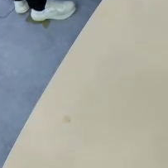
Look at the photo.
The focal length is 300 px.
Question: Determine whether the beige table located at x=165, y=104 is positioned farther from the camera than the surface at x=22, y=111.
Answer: No.

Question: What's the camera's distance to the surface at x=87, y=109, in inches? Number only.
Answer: 31.3

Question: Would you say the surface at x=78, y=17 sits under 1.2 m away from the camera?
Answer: No.

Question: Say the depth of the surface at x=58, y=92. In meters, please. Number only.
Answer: 0.834

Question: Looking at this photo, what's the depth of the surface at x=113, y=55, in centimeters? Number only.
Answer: 83.5

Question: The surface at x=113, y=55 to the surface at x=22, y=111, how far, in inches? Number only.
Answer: 45.0

